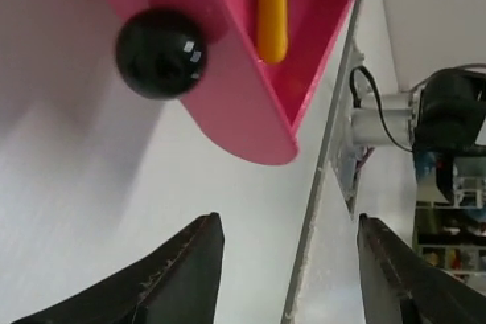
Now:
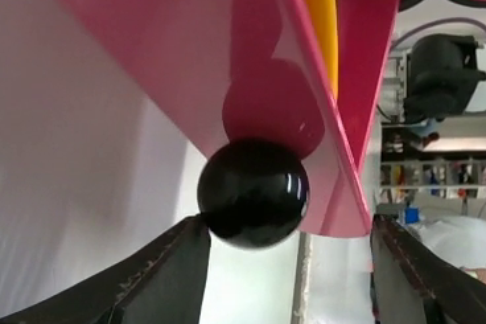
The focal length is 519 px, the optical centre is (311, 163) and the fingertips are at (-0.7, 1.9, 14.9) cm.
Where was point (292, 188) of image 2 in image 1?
[189, 51]
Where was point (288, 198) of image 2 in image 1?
[183, 56]
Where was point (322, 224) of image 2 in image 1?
[247, 140]
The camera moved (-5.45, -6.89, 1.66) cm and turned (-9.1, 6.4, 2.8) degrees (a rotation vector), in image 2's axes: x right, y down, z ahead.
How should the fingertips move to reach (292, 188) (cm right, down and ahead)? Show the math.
In image 1: (189, 51)
Lens distortion: small
With the camera's turn undone = (189, 51) rotated by (9.1, -6.4, -2.8) degrees = (110, -37)
Parallax in y = -37 - 188 = -225 px
Pixels from centre = -37 - 163 = -200 px
Depth = (focal length * move down - pixels from centre * move ahead) / parallax = (519 * (-6.89) - (-200) * 1.66) / (-225) = (-3575.91 - (-332)) / (-225) = -3243.91 / (-225) = 14.4 cm
Right of the camera = (x - centre x) * depth / focal length = (292 - 311) * 14.4 / 519 = -0.5 cm
Down from the camera = (y - centre y) * depth / focal length = (188 - 163) * 14.4 / 519 = 0.7 cm
From the fingertips = (right, down, depth) - fingertips = (-0.5, 0.7, 14.4) - (-0.7, 1.9, 14.9) = (0.2, -1.2, -0.5) cm
Between the fingers? maybe
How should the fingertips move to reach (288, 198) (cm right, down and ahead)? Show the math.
In image 1: (183, 56)
Lens distortion: small
With the camera's turn undone = (183, 56) rotated by (9.1, -6.4, -2.8) degrees = (104, -31)
Parallax in y = -31 - 198 = -229 px
Pixels from centre = -31 - 163 = -194 px
Depth = (focal length * move down - pixels from centre * move ahead) / parallax = (519 * (-6.89) - (-194) * 1.66) / (-229) = (-3575.91 - (-322.04)) / (-229) = -3253.87 / (-229) = 14.2 cm
Right of the camera = (x - centre x) * depth / focal length = (288 - 311) * 14.2 / 519 = -0.6 cm
Down from the camera = (y - centre y) * depth / focal length = (198 - 163) * 14.2 / 519 = 1.0 cm
From the fingertips = (right, down, depth) - fingertips = (-0.6, 1.0, 14.2) - (-0.7, 1.9, 14.9) = (0.1, -0.9, -0.7) cm
Between the fingers? maybe
